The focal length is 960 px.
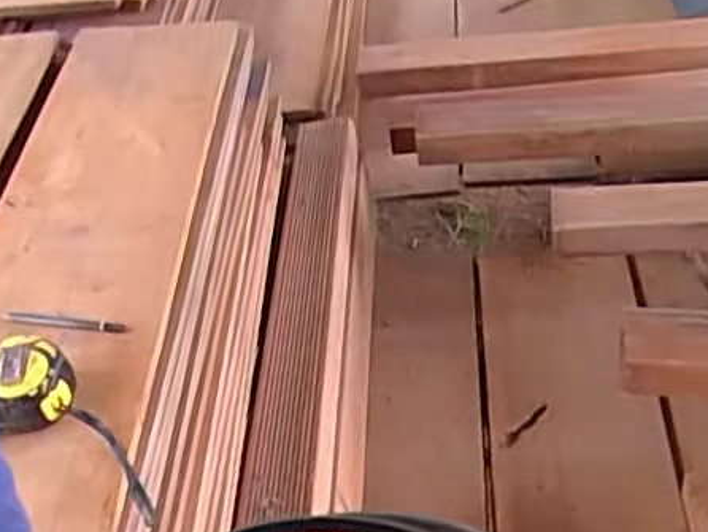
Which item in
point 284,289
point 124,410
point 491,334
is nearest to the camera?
point 124,410

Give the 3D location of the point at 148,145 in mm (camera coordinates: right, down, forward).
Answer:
(-210, -124, 994)

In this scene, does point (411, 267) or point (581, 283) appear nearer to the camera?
point (581, 283)

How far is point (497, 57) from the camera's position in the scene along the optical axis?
1380mm

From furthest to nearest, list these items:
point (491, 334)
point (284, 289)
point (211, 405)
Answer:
1. point (491, 334)
2. point (284, 289)
3. point (211, 405)

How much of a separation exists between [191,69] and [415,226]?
1.53 metres

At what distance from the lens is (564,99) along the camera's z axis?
1.17 meters

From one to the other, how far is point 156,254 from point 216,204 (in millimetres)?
150

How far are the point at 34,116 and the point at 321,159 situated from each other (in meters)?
0.38

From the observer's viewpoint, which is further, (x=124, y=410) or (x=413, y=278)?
(x=413, y=278)

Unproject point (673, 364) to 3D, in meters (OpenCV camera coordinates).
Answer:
(0.270, 0.083, 0.793)

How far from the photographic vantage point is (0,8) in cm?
148.6

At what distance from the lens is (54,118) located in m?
1.05

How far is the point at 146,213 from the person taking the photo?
0.91 meters

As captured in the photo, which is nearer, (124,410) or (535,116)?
(124,410)

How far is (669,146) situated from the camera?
1.12 meters

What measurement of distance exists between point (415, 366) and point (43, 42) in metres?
0.63

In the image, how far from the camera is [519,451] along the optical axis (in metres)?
1.05

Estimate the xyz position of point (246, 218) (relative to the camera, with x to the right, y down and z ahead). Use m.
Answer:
(-0.117, -0.052, 1.053)

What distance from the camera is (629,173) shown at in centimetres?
117.6

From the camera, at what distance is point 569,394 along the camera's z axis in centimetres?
110.6

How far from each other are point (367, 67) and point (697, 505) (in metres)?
0.80

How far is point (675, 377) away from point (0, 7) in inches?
46.25
